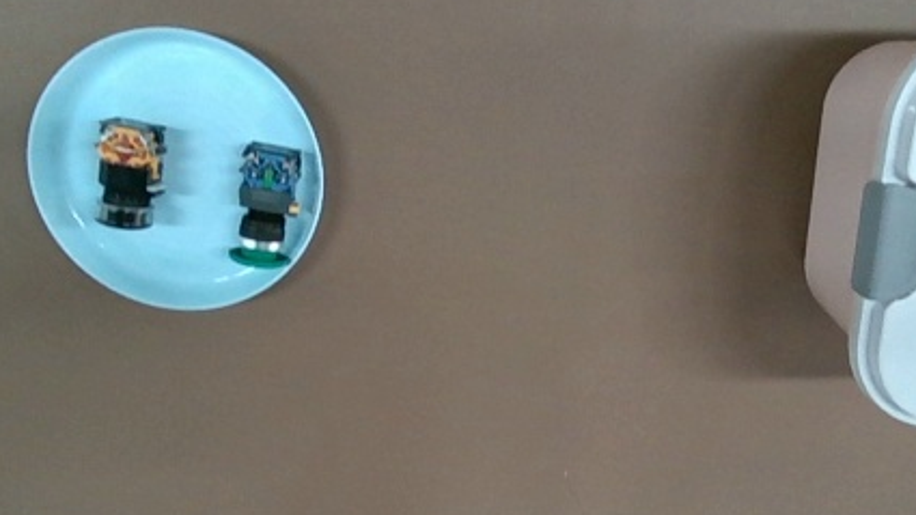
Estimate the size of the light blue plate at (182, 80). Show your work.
Real span ≈ 18.5 cm
Opposite edges: (29, 169), (322, 169)
Span in pixels = 322 - 29 = 293 px
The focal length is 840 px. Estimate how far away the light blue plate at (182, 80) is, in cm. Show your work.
Distance from the camera = focal length * real span / span in pixels = 840 * 18.5 / 293 = 53.0 cm
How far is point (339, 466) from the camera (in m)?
0.631
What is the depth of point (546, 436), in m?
0.637
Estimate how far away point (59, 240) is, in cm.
53.9
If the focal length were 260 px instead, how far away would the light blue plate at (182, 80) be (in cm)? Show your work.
Distance from the camera = focal length * real span / span in pixels = 260 * 18.5 / 293 = 16.4 cm
